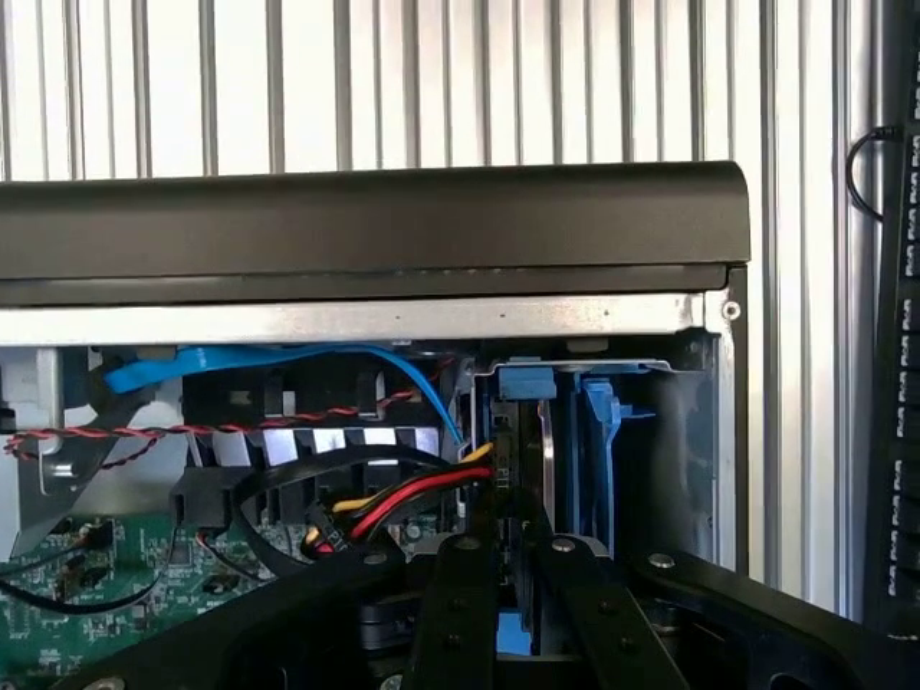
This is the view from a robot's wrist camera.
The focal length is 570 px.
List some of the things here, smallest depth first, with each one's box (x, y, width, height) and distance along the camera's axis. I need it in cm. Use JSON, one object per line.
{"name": "blue plastic drive bracket", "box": [584, 380, 38, 173], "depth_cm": 18.5}
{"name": "black power strip", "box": [862, 9, 58, 631], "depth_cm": 30.5}
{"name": "green circuit board", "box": [0, 515, 303, 175], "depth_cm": 32.1}

